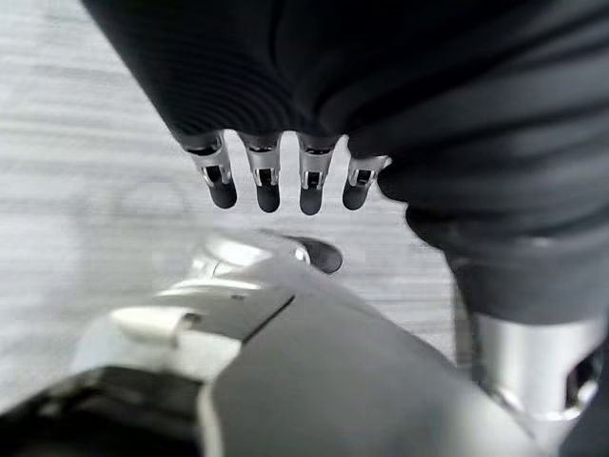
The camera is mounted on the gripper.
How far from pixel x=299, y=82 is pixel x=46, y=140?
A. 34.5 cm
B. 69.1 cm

B. 69.1 cm

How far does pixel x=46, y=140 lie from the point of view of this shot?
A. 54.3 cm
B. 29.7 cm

A. 54.3 cm

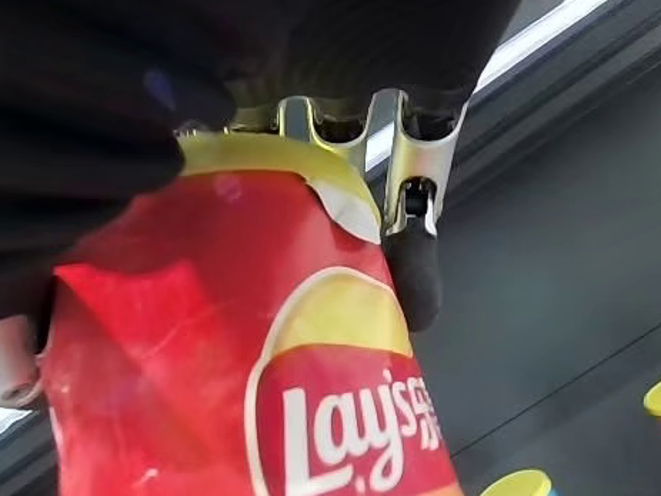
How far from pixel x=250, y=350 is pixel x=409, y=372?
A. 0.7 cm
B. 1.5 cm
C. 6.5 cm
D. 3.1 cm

D. 3.1 cm

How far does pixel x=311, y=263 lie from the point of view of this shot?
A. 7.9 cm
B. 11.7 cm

A. 7.9 cm

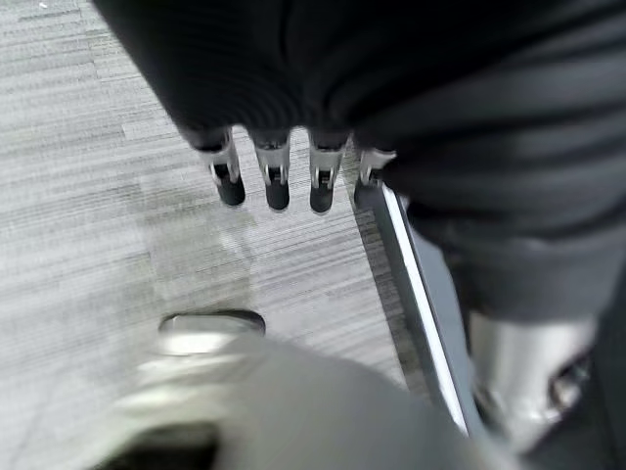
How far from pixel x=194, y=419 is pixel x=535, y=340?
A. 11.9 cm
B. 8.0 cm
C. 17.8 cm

C. 17.8 cm

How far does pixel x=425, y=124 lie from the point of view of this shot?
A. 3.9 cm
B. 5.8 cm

B. 5.8 cm

